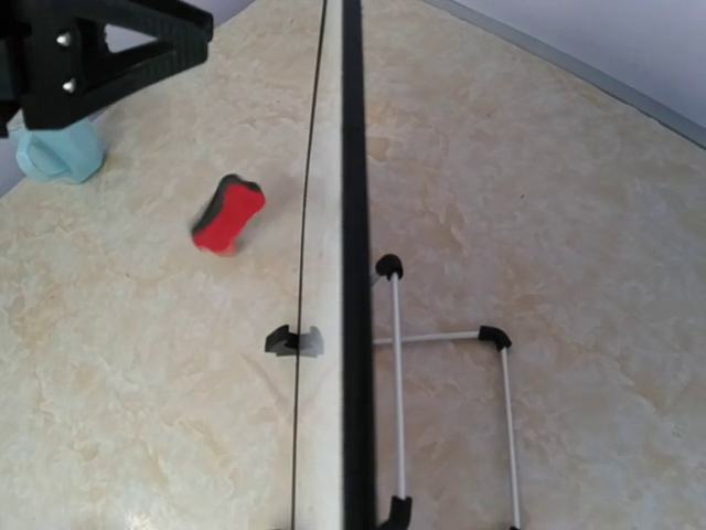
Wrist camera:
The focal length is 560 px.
> Would pulling the pale blue cup toward the chunky red-and-black eraser block at (x=238, y=199) mean dragging it to the left in the image?
(a) no (b) yes
(a)
> As a diptych made by cutting this image in two, which panel shows the chunky red-and-black eraser block at (x=238, y=199), right or left?
(a) left (b) right
(a)
